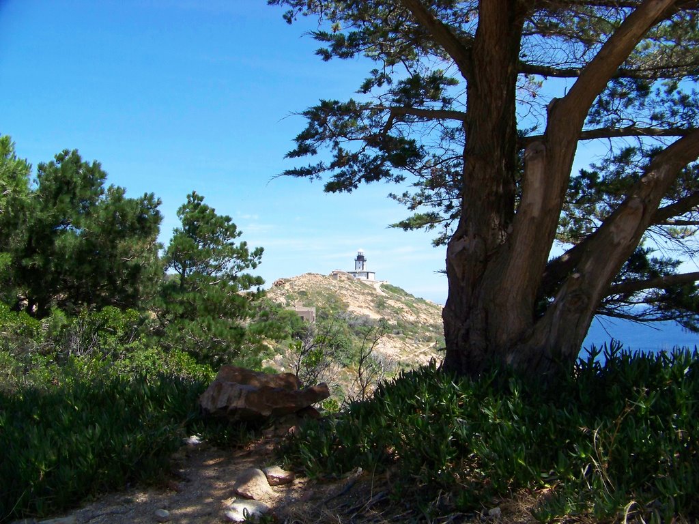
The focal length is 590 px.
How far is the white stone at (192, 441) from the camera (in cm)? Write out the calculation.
Edges: (183, 441), (203, 441)
Real size: about 18.5 cm
Size in the image = 203 - 183 = 20 px
Distance from the camera = focal length * real size / size in the image = 590 * 18.5 / 20 = 545.8 cm
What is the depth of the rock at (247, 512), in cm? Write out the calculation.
Edges: (225, 511), (269, 510)
Real size: about 29.4 cm
Size in the image = sqrt((269 - 225)^2 + (511 - 510)^2) = 44 px
Distance from the camera = focal length * real size / size in the image = 590 * 29.4 / 44 = 394.2 cm
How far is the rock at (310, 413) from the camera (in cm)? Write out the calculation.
Edges: (296, 412), (321, 414)
Real size: about 23.7 cm
Size in the image = sqrt((321 - 296)^2 + (414 - 412)^2) = 25 px
Distance from the camera = focal length * real size / size in the image = 590 * 23.7 / 25 = 559.3 cm
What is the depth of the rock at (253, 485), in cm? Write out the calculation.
Edges: (233, 487), (272, 487)
Real size: about 27.6 cm
Size in the image = 272 - 233 = 39 px
Distance from the camera = focal length * real size / size in the image = 590 * 27.6 / 39 = 417.5 cm
